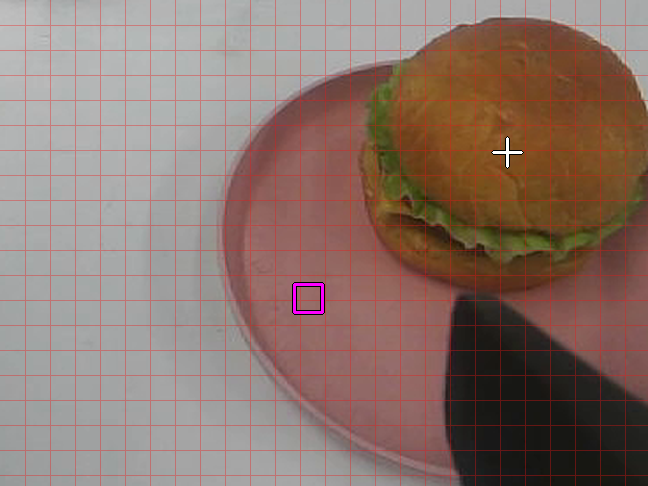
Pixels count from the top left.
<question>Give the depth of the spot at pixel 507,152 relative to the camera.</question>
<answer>Maybe 33.3 centimeters.</answer>
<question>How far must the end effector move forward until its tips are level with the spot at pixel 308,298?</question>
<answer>Something like 23.8 centimeters.</answer>
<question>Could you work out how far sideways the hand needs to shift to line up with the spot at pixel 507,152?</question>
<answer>Looks like 11.9 centimeters right.</answer>
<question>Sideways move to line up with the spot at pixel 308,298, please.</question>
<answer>Estimate: 5.3 centimeters right.</answer>
